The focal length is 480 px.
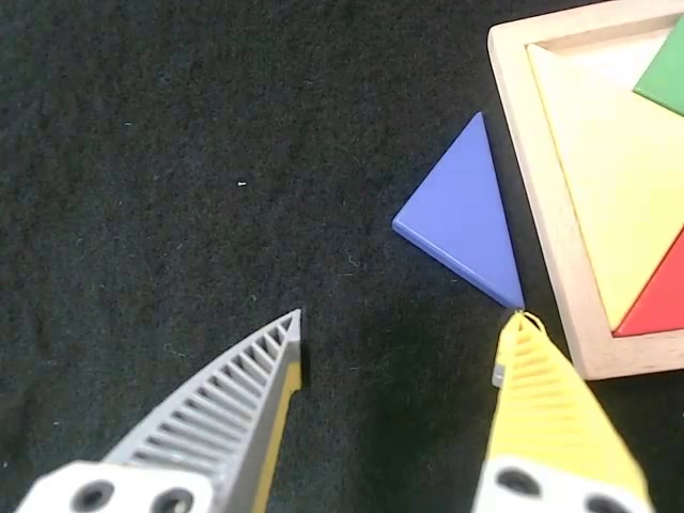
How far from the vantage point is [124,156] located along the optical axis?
0.595ft

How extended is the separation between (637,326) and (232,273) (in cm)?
12.1

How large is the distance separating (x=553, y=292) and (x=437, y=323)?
0.035 m

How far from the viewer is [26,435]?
6.20 inches

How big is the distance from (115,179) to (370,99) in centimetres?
9.7

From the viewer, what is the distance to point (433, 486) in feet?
0.445

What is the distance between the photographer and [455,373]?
14.3 centimetres

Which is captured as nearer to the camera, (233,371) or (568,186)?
(233,371)

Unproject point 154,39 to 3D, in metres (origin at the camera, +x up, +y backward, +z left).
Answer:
(0.084, -0.195, 0.070)

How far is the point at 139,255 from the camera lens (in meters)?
0.169

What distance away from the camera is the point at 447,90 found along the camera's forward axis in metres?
0.169

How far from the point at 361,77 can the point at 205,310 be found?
99 millimetres

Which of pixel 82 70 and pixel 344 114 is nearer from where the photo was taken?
pixel 344 114

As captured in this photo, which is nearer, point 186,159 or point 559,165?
point 559,165

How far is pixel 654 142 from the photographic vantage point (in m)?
0.148

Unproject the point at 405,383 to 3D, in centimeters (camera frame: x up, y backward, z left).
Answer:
(-3.9, -14.4, -2.2)

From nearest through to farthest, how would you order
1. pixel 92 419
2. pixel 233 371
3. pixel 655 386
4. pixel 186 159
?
pixel 233 371 < pixel 655 386 < pixel 92 419 < pixel 186 159

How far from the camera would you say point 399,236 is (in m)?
0.157

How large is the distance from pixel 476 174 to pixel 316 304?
6.5 centimetres

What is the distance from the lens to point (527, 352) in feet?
0.372

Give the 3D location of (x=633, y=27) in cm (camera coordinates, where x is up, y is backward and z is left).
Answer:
(7.4, -16.2, -10.1)

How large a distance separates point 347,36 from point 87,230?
0.118 m

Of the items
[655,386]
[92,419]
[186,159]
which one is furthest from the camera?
[186,159]
